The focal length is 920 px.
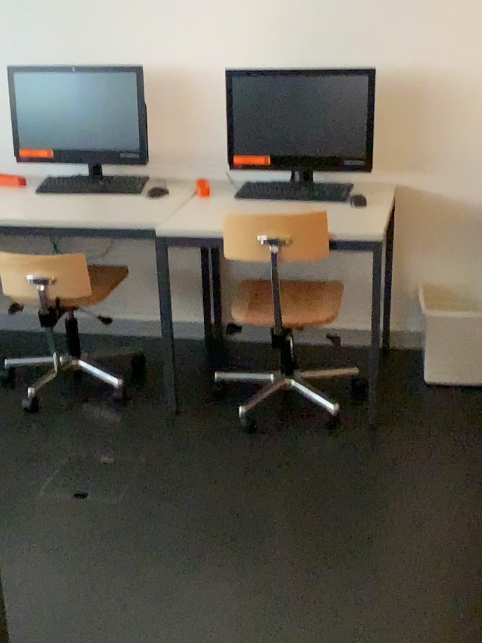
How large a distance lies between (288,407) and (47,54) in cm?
183

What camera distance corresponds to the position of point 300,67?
12.2ft

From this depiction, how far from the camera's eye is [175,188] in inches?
153

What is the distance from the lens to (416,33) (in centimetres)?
361

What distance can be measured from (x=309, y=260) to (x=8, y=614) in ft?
5.09

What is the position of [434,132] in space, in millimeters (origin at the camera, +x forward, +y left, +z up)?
(3725, -784, 767)

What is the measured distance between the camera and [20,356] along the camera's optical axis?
4.11 meters

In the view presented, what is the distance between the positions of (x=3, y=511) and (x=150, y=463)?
1.75 ft

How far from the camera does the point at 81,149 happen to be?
388 centimetres

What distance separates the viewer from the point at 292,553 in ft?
8.57

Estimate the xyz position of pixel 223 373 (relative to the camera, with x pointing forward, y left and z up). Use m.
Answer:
(3.75, 0.07, -0.21)

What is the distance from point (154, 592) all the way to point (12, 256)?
1.78 meters

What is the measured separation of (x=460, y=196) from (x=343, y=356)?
0.81 meters

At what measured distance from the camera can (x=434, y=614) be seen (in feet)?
7.69

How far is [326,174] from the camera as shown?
3.64 m

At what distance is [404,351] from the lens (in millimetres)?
4032

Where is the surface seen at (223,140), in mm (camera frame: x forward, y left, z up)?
(3828, 73, 751)
